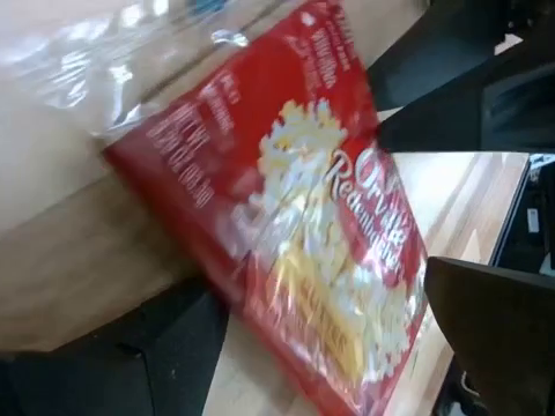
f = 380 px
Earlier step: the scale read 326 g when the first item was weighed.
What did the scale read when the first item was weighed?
The scale read 326 g.

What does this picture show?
A red packet of Orville Redenbacher's popcorn lies on a light wooden surface, with clear plastic beside it and black gripper fingers around the edges.

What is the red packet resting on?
A light wooden surface

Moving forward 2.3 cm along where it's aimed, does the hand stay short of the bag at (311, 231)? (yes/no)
No

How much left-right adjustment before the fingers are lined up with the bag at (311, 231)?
Left 0.4 cm

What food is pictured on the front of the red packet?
Popcorn

